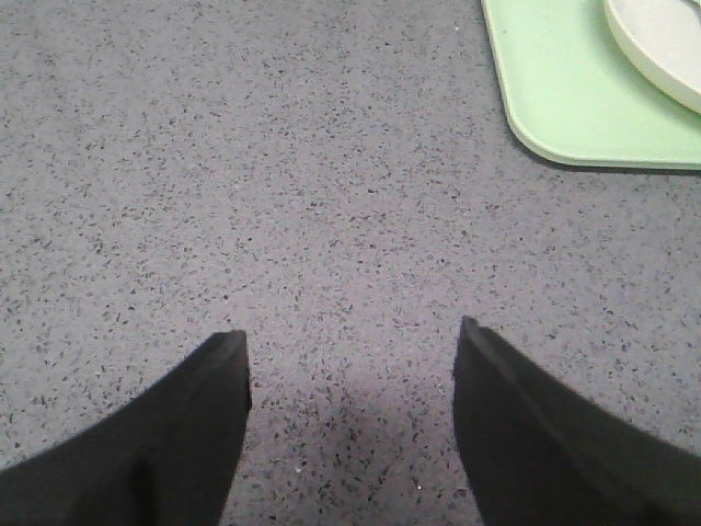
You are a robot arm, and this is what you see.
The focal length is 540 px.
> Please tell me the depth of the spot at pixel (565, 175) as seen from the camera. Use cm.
About 30.0 centimetres.
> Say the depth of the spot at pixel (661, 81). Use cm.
About 31.8 centimetres.
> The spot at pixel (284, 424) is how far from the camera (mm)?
About 218 millimetres.
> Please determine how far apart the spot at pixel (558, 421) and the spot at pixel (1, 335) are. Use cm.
About 23.2 centimetres.
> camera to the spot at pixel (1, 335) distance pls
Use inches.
About 9.0 inches.
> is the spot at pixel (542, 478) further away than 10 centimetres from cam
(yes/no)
No.
